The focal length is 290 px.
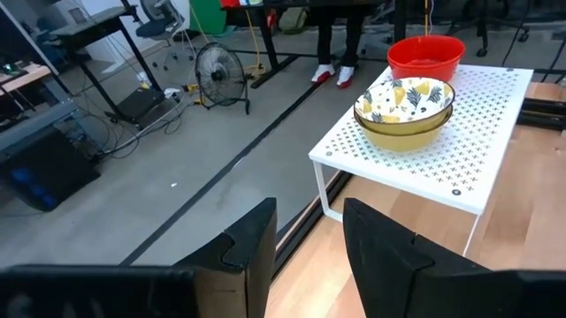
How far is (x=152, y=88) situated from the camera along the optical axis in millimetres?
3238

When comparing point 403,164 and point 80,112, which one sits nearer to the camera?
point 403,164

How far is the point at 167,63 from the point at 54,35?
2069mm

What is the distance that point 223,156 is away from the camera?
2.304 m

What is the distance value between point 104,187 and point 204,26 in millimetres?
3423

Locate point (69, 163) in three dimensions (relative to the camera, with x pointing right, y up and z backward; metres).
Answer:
(-1.853, -0.017, -2.425)

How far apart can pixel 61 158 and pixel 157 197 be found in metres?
0.994

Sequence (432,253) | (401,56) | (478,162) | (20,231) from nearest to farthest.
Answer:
(432,253)
(478,162)
(401,56)
(20,231)

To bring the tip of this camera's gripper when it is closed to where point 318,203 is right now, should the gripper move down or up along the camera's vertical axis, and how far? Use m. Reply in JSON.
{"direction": "down", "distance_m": 0.060}

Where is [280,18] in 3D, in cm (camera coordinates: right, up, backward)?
(-7.2, 213.2, -421.6)

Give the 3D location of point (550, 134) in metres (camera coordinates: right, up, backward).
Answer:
(0.516, 0.053, -0.551)

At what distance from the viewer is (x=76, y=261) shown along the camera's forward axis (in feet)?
6.116

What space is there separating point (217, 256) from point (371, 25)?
3748mm

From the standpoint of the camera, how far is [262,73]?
326.7 centimetres

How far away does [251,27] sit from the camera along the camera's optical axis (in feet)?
14.036

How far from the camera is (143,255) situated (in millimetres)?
1751

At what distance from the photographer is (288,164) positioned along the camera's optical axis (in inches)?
80.66

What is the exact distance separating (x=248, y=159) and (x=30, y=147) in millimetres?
1684

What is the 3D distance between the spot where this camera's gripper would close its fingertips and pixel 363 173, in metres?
0.300

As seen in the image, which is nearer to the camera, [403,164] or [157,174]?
[403,164]

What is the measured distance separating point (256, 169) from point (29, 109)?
204.7 cm

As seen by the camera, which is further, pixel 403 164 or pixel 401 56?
pixel 401 56

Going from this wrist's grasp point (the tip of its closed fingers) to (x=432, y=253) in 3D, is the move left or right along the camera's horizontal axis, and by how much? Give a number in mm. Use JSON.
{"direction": "right", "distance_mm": 23}

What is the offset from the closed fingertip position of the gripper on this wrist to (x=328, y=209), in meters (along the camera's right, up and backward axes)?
(0.070, -0.071, -0.428)

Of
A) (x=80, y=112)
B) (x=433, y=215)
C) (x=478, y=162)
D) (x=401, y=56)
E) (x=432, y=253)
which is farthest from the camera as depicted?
(x=80, y=112)

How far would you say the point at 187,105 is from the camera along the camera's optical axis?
320.9 cm

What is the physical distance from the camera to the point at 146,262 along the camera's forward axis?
1.706 metres
